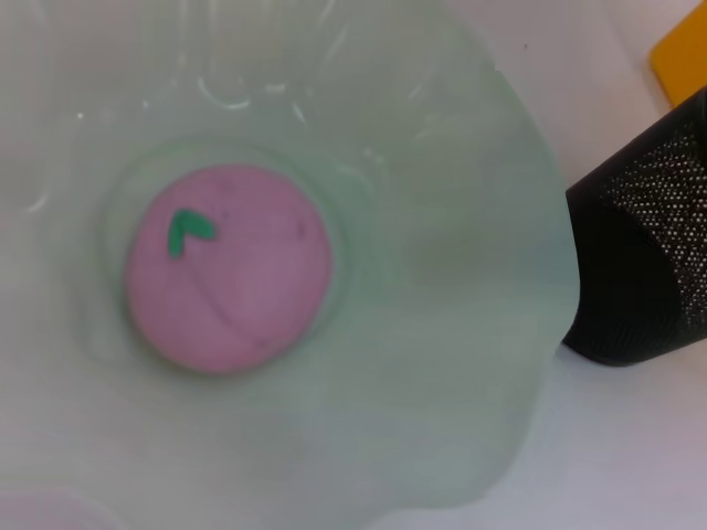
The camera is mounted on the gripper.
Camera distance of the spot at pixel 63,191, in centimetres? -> approximately 23.1 centimetres
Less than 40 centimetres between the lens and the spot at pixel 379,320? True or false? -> true
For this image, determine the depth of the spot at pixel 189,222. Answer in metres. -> approximately 0.199 metres
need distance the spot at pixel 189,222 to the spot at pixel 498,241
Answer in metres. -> approximately 0.109 metres
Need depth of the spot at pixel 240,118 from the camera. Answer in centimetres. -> approximately 26.6 centimetres
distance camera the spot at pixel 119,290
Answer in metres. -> approximately 0.225 metres
